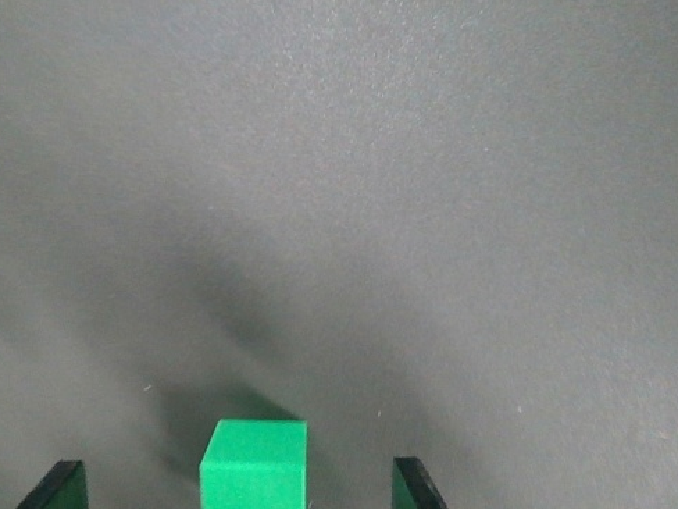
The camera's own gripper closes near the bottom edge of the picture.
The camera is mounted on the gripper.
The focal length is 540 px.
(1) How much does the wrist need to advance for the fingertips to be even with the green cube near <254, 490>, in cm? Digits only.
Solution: 1
